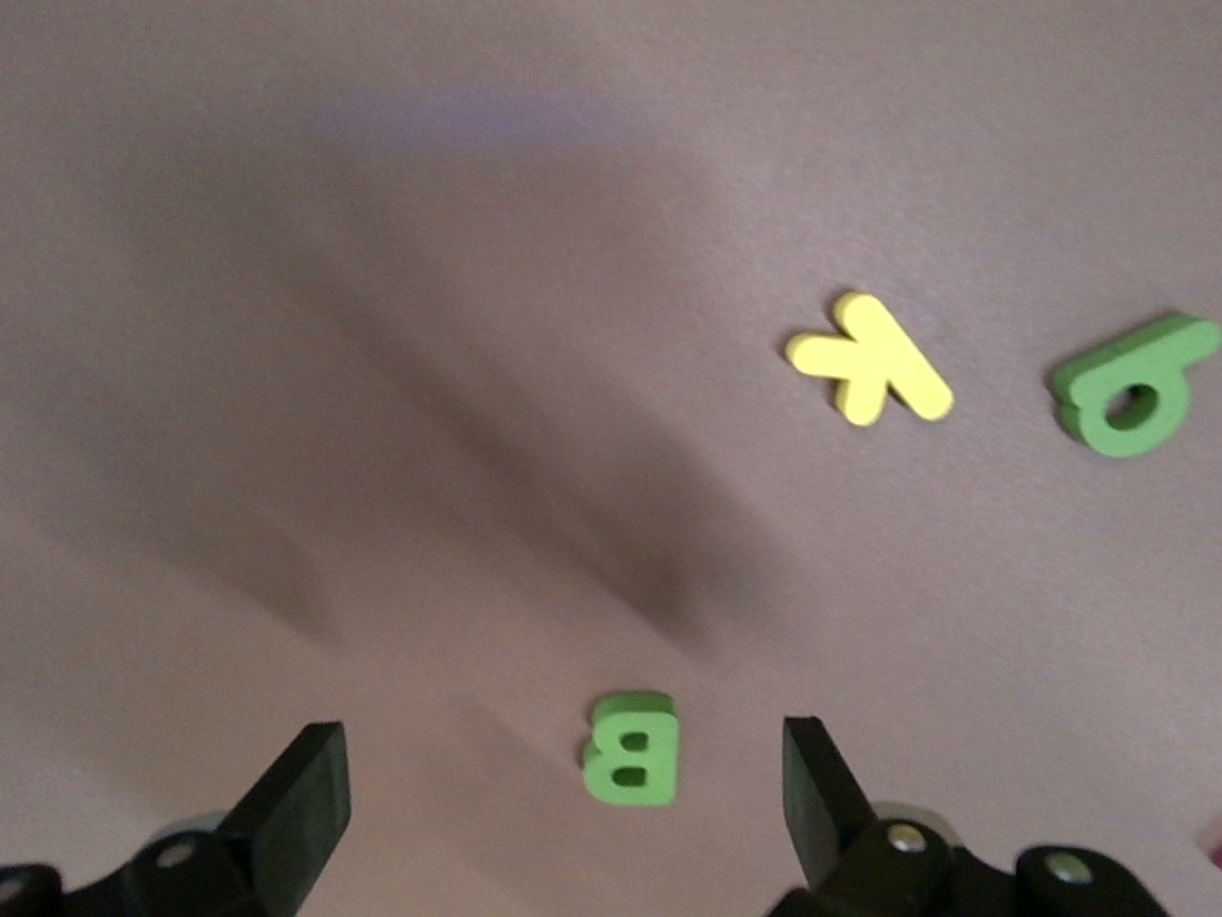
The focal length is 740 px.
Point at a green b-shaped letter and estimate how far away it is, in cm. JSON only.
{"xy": [631, 768], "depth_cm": 20.4}
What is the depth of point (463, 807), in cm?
21.0
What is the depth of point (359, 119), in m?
0.152
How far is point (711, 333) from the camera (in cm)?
16.6
